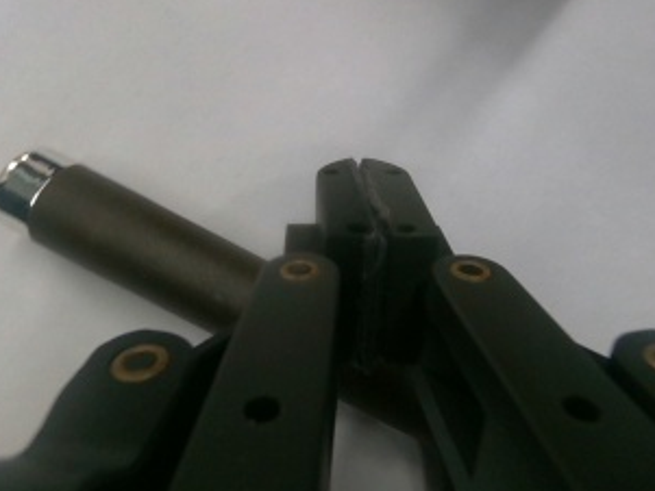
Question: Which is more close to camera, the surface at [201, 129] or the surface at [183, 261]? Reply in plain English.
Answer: For the surface at [201, 129] versus the surface at [183, 261], closer to the camera is the surface at [183, 261].

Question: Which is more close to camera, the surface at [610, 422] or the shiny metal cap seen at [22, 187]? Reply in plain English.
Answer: For the surface at [610, 422] versus the shiny metal cap seen at [22, 187], closer to the camera is the surface at [610, 422].

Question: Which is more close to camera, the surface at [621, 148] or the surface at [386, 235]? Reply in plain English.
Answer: For the surface at [621, 148] versus the surface at [386, 235], closer to the camera is the surface at [386, 235].

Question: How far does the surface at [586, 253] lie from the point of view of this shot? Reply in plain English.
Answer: The surface at [586, 253] is at a depth of 0.113 m.

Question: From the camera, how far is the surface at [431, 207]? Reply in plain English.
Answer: The z-distance from the camera to the surface at [431, 207] is 0.112 m.

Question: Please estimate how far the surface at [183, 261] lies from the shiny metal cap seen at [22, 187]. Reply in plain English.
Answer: The surface at [183, 261] and the shiny metal cap seen at [22, 187] sit about 0.041 m from each other.

